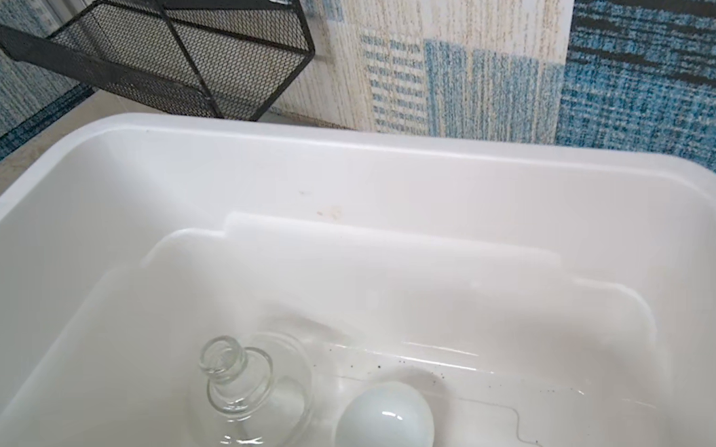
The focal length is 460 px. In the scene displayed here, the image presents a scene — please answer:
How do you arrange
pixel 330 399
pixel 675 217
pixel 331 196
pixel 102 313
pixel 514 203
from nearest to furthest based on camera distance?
pixel 675 217
pixel 514 203
pixel 331 196
pixel 102 313
pixel 330 399

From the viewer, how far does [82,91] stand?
757mm

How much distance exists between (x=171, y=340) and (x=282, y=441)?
97mm

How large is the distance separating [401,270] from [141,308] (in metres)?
0.161

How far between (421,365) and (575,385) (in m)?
0.110

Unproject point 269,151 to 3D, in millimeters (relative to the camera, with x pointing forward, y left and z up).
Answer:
(254, 42, 33)

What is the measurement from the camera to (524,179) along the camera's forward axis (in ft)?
0.657

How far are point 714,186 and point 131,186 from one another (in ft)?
0.972

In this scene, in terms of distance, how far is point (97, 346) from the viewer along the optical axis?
28.1cm

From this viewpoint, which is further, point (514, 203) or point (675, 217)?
point (514, 203)

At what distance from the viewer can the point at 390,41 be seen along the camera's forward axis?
448mm

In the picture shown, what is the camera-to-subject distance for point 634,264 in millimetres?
198

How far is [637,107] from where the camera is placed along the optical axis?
0.340 meters

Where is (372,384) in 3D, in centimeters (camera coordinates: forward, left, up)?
(32.4, -1.1, -10.9)

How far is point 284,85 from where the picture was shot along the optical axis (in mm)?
452

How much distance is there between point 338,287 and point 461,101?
8.91 inches

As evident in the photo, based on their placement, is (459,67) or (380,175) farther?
(459,67)

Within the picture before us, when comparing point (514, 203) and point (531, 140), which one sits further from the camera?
point (531, 140)

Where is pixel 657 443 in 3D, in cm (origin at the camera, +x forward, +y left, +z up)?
(16.9, -12.8, -8.8)

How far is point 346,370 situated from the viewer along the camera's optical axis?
13.37 inches

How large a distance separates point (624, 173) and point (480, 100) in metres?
0.261

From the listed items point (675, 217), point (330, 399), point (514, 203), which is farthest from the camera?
point (330, 399)

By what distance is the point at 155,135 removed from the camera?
0.275 m
